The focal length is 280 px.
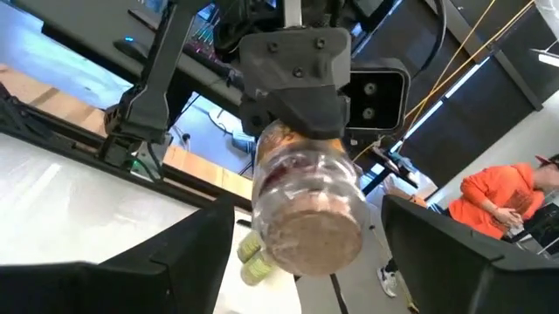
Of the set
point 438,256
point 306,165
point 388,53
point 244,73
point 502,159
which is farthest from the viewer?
point 502,159

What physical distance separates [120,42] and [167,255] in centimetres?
91.9

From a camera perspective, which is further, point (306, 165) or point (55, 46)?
point (55, 46)

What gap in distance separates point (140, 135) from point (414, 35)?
3628 millimetres

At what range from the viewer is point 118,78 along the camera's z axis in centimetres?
78.0

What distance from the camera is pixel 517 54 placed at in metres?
3.565

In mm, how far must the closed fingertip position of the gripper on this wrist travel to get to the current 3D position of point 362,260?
2859

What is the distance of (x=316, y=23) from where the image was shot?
16.7 centimetres

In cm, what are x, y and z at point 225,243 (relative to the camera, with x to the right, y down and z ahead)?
(-2.0, 2.8, 9.3)

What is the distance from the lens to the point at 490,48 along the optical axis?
3544mm

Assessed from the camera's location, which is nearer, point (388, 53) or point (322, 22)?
point (322, 22)

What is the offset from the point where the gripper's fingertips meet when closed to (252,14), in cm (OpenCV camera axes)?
(-3.0, -10.4, 5.8)

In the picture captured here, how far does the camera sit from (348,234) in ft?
0.299

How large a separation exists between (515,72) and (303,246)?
4.835m

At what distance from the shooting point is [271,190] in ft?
0.324

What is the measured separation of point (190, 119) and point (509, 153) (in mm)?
4308

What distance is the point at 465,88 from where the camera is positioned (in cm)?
383.0

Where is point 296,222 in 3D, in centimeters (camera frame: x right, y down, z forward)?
(0.4, 2.0, 9.0)

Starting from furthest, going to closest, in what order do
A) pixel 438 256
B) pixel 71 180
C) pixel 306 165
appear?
pixel 71 180
pixel 306 165
pixel 438 256

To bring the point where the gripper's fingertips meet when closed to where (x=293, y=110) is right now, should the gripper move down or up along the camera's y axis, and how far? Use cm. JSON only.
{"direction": "up", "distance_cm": 3.9}

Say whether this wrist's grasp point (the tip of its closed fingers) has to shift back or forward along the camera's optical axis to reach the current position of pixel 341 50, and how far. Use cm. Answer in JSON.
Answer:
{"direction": "forward", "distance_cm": 4.6}

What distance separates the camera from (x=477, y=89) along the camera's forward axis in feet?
12.565

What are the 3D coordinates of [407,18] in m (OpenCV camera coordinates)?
(1.402, -1.606, 3.232)

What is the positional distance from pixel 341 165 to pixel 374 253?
314.6 centimetres

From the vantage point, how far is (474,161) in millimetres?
4368

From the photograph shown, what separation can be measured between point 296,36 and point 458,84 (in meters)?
4.408
